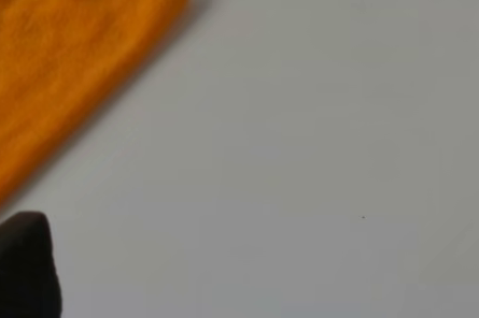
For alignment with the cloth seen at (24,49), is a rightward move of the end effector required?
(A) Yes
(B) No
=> B
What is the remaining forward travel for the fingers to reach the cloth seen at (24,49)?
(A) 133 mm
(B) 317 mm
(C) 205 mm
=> B
